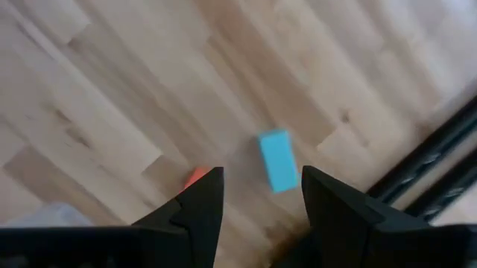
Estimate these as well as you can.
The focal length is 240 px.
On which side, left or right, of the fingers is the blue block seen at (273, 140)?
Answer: Right, judging by the image.
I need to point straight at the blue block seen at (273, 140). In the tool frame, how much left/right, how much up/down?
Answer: You'd move 20 mm to the right and 37 mm down.
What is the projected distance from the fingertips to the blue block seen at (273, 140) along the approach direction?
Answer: About 134 mm, forward only.
